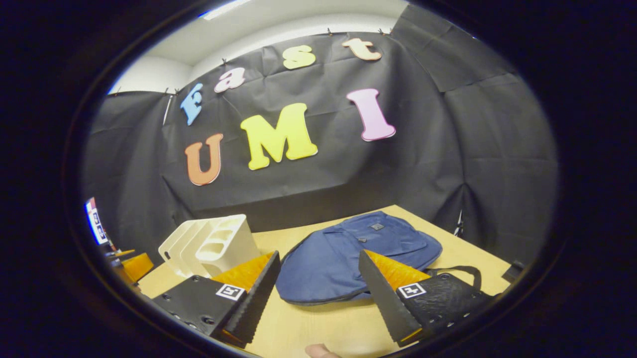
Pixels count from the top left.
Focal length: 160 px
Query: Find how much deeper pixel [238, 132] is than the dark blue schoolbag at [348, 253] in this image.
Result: 0.391 meters.
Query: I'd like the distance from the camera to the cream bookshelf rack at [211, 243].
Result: 0.303 meters.
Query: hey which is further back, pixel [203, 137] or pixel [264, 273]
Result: Pixel [203, 137].
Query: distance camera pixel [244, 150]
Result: 0.728 meters.
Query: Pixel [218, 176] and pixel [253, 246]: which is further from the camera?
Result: Pixel [218, 176].
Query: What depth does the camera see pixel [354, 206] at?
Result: 0.733 meters.
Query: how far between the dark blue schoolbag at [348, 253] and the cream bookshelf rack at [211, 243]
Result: 0.338 meters.
